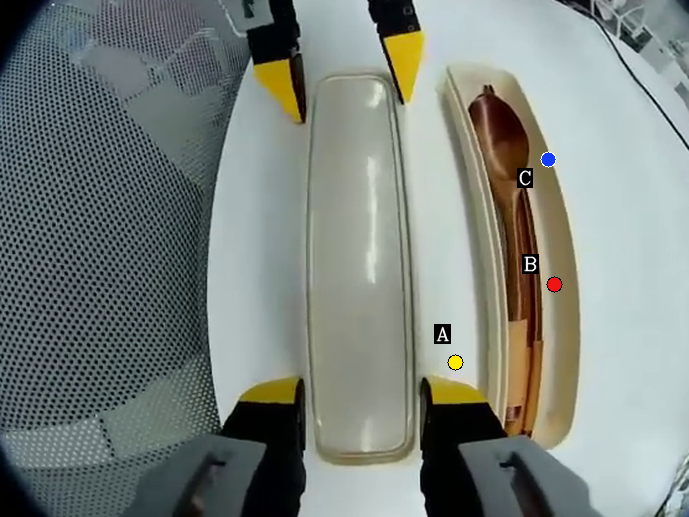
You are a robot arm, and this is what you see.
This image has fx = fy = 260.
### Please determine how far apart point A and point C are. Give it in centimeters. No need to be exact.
12

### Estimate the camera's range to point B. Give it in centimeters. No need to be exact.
11

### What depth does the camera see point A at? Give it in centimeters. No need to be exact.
12

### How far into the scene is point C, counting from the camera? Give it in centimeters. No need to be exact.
11

